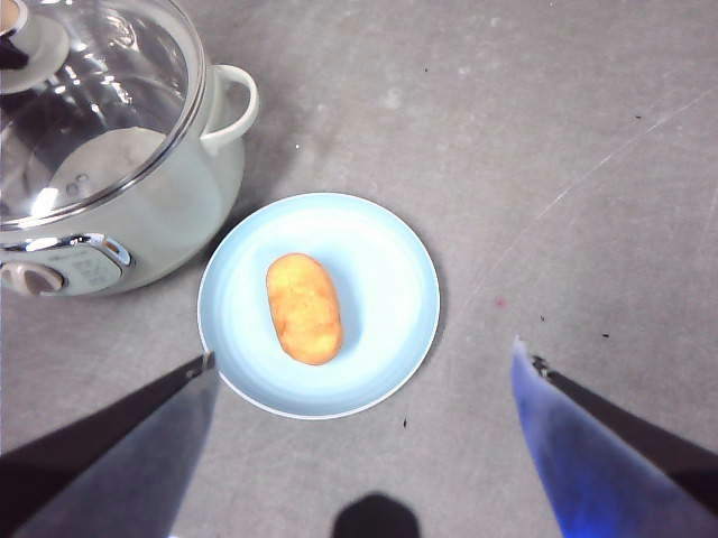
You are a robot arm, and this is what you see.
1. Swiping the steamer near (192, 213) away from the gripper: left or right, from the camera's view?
Left
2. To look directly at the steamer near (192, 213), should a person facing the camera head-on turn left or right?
Right
